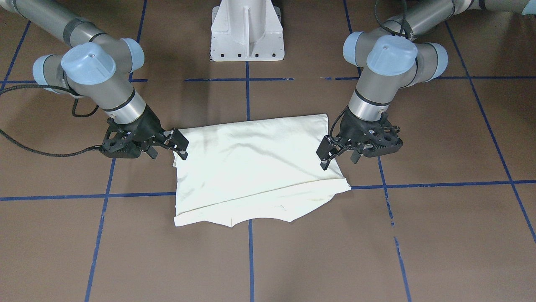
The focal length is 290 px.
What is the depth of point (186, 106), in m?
0.940
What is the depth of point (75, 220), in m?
0.778
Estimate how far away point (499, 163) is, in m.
0.909
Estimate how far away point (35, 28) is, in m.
1.050
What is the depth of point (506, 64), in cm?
108.0
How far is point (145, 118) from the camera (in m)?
0.616
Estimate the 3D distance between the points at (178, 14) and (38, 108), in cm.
58.1
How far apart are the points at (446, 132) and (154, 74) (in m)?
0.994
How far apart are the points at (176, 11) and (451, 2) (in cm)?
91.9
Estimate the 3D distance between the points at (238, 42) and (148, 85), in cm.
34.9
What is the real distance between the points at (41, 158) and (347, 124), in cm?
86.9
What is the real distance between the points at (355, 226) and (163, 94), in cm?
72.8
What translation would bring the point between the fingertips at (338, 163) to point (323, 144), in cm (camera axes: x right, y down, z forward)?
-5.4, -4.6, -7.9
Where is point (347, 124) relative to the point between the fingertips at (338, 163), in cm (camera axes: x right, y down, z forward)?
-0.9, -8.8, -12.0
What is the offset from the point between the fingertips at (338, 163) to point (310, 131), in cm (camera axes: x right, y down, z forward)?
-5.0, -9.2, 15.0
